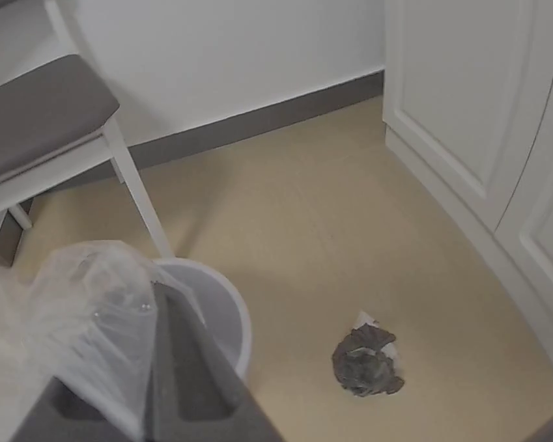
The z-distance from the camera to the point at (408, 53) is 67cm.
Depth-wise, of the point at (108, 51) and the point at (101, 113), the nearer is the point at (101, 113).
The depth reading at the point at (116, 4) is 60cm.
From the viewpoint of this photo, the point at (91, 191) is 92cm away.
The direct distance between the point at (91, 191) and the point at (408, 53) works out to 91cm.
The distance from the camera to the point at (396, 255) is 75cm.
